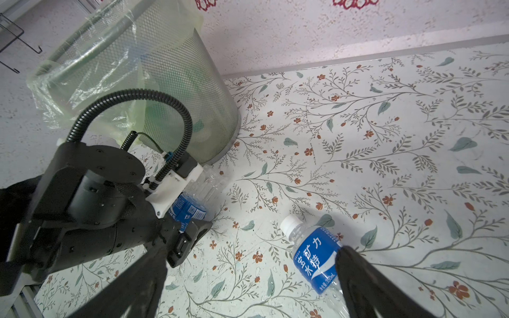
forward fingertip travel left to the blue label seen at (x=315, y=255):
8.0 centimetres
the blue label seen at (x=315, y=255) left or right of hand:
right
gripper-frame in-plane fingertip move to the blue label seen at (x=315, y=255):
right: 7.5 centimetres / down: 10.9 centimetres
